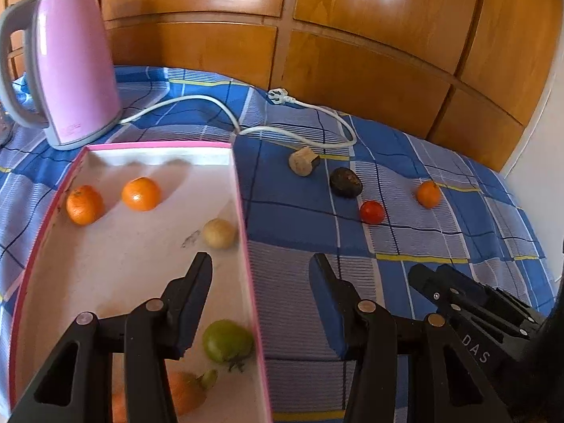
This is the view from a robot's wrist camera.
If the photo were rotated 360 degrees, which side would the tomato at (373,213) end up on, right or left?

right

Counting pixel columns from the left edge, does the pink kettle sit in a higher-numbered column than the tomato at (373,213)?

no

If this photo were flipped top-to-bottom, would the pale round fruit at (218,233) appear to the right or left of the pink kettle?

right

If a loop walks image rows from top to bottom, which of the tomato at (373,213) or the pink kettle does it hit last?

the tomato

